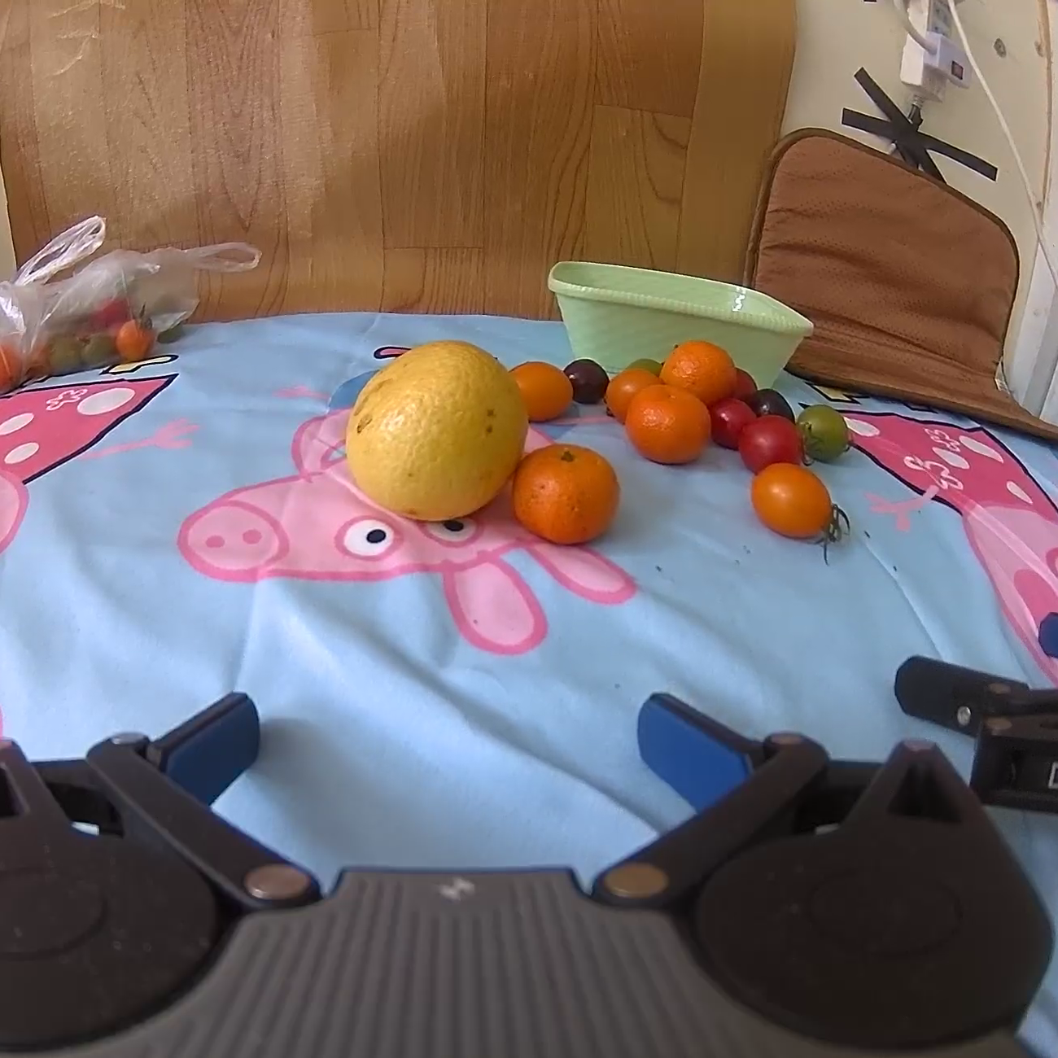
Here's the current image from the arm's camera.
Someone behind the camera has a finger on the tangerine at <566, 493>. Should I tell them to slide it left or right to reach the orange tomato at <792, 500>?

right

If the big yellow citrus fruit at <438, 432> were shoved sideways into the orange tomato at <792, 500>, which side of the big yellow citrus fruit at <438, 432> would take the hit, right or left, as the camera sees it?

right

